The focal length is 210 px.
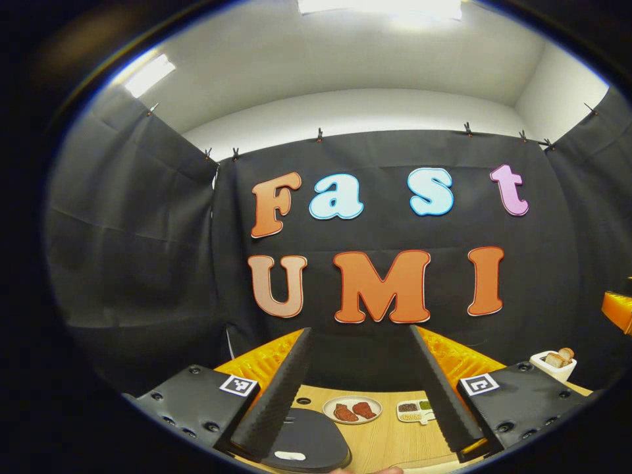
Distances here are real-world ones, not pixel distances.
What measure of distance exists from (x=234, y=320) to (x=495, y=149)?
1786 millimetres

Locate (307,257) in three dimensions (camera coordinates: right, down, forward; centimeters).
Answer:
(-4.1, 9.9, 91.9)

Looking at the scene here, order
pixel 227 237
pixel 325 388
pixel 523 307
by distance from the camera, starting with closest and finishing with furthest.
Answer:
1. pixel 523 307
2. pixel 325 388
3. pixel 227 237

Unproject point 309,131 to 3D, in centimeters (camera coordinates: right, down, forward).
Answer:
(-9.2, -97.6, 152.9)

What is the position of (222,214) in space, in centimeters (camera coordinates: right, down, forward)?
(-56.1, -14.4, 115.3)

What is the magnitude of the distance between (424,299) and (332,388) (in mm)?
633

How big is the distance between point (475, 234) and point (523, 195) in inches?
16.11

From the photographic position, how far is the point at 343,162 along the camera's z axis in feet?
3.269

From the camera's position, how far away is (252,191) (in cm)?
114.8

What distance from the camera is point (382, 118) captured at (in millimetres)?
1433

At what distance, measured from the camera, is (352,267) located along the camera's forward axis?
82.5 cm

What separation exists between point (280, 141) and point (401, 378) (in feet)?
6.213

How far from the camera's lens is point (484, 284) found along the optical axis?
0.623 meters

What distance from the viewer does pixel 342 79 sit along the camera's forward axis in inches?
60.76

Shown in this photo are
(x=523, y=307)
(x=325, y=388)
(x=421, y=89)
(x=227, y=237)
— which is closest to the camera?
(x=523, y=307)

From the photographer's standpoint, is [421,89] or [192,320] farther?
[421,89]

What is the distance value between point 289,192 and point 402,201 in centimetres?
56.1

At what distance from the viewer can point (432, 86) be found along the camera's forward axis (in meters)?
1.443

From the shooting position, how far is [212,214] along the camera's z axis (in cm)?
114.6

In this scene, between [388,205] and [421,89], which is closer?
[388,205]

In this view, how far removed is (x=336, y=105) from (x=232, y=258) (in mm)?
1672

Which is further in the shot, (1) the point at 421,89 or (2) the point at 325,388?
(1) the point at 421,89

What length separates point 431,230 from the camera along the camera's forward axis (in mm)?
755
